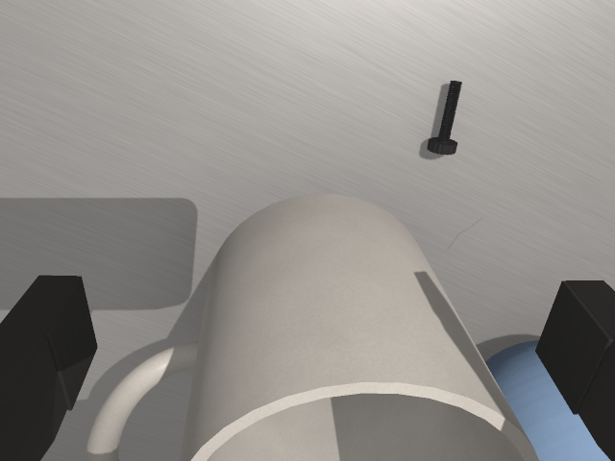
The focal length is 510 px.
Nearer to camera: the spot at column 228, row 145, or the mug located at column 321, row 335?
the mug located at column 321, row 335
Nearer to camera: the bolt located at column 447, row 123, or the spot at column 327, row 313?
the spot at column 327, row 313
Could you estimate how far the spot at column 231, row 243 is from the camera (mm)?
185 mm
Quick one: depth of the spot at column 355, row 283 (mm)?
136 mm
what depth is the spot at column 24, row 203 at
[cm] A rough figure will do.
18 cm
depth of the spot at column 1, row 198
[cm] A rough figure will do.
18 cm
